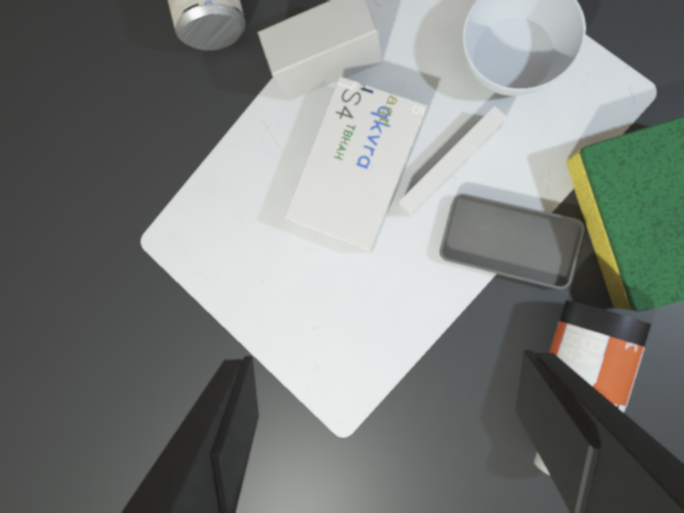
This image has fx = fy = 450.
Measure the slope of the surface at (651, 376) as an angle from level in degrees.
0°
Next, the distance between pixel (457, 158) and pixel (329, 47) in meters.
0.118 m
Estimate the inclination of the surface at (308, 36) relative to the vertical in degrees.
90°
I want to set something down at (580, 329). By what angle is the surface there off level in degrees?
47°
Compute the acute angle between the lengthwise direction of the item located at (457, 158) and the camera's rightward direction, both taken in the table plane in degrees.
45°
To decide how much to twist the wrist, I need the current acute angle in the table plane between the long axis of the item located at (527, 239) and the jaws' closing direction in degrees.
16°
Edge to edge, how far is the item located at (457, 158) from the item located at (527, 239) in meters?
0.013 m
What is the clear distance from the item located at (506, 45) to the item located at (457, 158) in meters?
0.010 m
